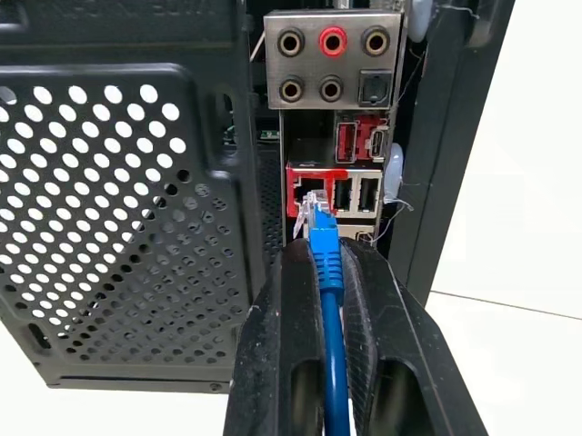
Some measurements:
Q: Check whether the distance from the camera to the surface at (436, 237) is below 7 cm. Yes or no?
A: No
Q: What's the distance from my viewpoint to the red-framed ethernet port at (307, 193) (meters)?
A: Depth: 0.127 m.
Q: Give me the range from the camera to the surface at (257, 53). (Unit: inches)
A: It's 4.1 in away.
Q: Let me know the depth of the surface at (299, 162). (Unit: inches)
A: 4.9 in or so.
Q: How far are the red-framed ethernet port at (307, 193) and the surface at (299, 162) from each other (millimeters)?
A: That's roughly 12 mm.
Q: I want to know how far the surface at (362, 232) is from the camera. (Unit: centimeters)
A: Around 13.8 cm.
